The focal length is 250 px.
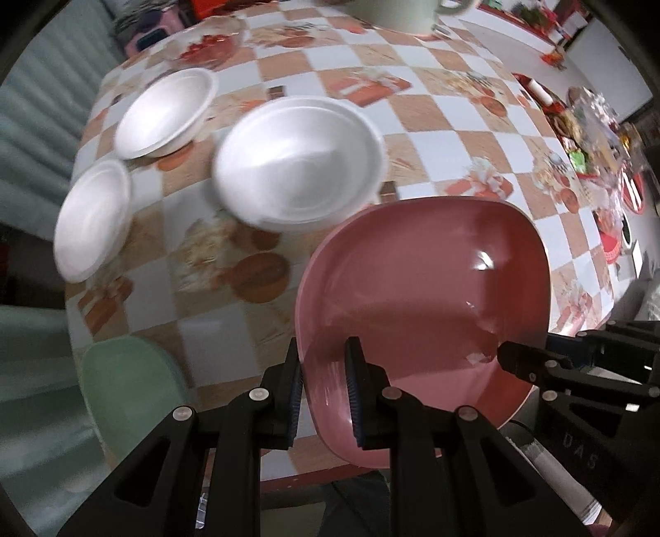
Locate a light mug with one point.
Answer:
(397, 13)

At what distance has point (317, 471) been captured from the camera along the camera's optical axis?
0.182 meters

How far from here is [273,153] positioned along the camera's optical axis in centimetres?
20.5

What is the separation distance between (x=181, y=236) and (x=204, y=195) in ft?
0.146

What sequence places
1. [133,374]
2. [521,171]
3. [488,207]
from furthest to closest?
[521,171] > [133,374] > [488,207]

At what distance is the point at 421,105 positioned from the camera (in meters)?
0.227

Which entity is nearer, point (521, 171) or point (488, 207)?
point (488, 207)

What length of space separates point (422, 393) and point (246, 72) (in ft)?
1.234

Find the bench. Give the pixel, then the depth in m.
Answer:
[453, 137], 0.223 m

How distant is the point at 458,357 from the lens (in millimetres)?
118

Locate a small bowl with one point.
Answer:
(93, 218)

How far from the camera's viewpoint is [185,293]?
0.656 feet

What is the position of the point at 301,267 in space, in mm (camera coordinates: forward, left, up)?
(204, 19, 11)

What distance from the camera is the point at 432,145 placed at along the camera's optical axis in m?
0.221

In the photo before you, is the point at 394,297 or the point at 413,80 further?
the point at 413,80

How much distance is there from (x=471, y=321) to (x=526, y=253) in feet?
0.154

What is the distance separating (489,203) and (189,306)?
0.227 meters

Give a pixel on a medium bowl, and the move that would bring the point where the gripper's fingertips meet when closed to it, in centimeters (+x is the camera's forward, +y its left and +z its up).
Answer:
[164, 113], offset (8.1, 19.6, 23.8)

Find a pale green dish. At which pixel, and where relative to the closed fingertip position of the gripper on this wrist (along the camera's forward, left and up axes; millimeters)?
(128,391), offset (41, 188, -72)

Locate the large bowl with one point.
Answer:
(296, 160)

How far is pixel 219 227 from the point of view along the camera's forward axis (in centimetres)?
20.7

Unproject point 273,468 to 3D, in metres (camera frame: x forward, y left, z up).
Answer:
(0.182, 0.047, -0.171)

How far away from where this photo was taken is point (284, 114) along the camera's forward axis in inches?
7.33
